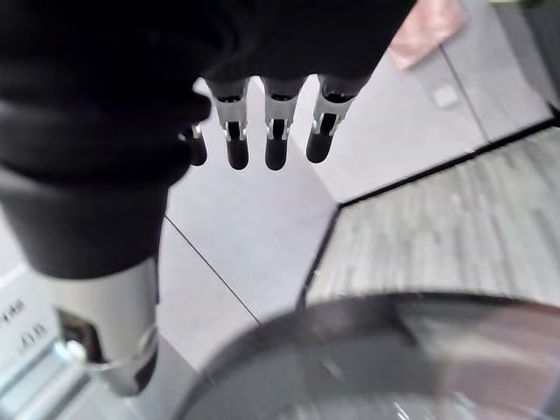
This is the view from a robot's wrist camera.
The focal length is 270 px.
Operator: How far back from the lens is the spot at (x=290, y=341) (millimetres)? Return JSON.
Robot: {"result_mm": 157}
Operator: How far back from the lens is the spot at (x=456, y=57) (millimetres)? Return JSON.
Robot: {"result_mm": 1055}
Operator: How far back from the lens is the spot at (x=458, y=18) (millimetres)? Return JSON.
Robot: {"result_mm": 1009}
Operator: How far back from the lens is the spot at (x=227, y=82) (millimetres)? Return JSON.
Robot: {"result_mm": 116}
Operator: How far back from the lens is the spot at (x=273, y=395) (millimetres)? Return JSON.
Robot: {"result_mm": 150}
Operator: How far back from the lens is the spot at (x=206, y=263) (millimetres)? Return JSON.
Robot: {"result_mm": 985}
